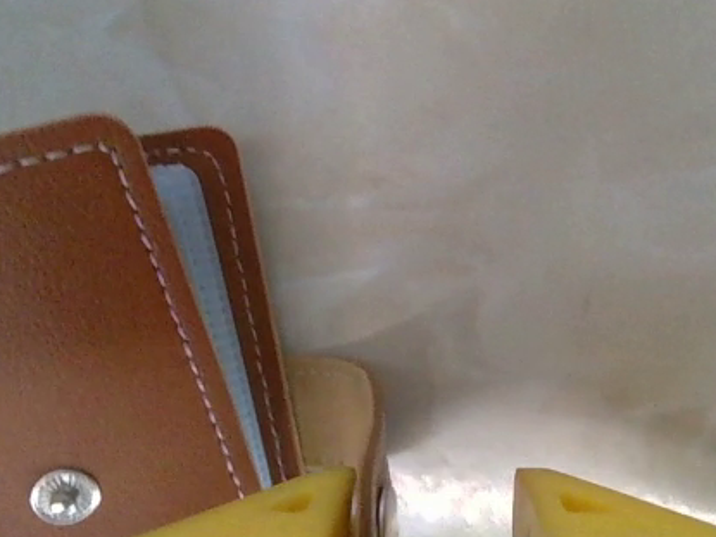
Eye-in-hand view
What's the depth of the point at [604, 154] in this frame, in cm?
About 9.6 centimeters.
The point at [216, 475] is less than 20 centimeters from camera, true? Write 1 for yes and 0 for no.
1
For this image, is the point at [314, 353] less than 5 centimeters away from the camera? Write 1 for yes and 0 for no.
0
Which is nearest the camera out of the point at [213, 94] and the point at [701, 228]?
The point at [701, 228].
